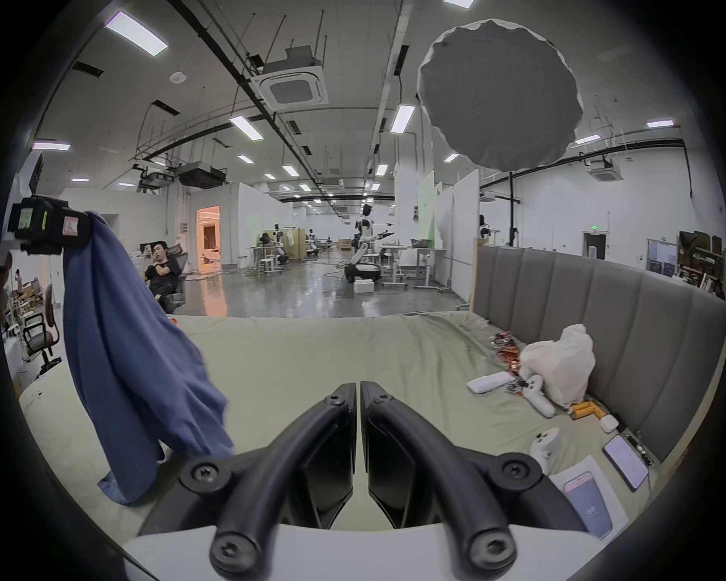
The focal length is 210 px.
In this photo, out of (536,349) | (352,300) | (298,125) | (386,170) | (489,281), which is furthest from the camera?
(386,170)

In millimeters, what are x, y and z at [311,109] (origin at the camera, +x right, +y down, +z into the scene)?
(-1419, -4998, 4428)

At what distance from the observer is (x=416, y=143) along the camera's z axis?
5183mm

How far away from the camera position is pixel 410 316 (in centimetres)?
100.6

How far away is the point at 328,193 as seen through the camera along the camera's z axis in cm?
698.9

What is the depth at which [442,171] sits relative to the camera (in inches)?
228.91

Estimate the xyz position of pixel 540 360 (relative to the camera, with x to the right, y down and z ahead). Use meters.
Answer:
(0.451, 0.175, 0.406)

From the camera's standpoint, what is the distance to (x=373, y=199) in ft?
21.59

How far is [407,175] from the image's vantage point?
17.775 feet

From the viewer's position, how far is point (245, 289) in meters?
3.92

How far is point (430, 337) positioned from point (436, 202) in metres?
3.73

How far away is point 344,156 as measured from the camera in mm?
6609

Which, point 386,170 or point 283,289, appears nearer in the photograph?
point 283,289

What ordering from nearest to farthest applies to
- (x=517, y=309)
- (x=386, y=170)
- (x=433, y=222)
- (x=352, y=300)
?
(x=517, y=309)
(x=352, y=300)
(x=433, y=222)
(x=386, y=170)

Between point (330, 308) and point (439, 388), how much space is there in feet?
7.92

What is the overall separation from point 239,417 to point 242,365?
9.19 inches

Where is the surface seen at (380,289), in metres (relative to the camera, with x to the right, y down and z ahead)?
(0.299, -0.021, 3.712)

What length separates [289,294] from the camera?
11.626ft

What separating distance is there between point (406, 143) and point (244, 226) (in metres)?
5.47

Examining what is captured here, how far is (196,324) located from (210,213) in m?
7.04

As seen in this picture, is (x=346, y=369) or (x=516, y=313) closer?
(x=346, y=369)

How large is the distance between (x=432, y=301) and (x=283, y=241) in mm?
5188

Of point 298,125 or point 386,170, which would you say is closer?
point 298,125
